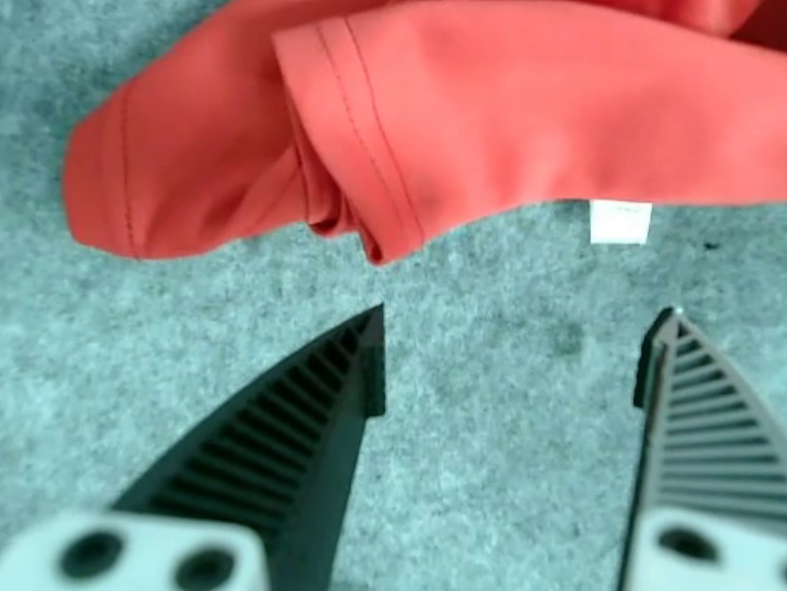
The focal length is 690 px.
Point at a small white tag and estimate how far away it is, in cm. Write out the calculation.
Pixel: (619, 221)
Opposite edges: (589, 222), (649, 222)
Span in pixels = 649 - 589 = 60 px
True span ≈ 1.6 cm
Distance = focal length · true span / span in pixels = 690 · 1.6 / 60 = 18.4 cm
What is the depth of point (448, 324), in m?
0.20
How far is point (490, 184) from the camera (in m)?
0.16
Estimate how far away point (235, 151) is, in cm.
16.7
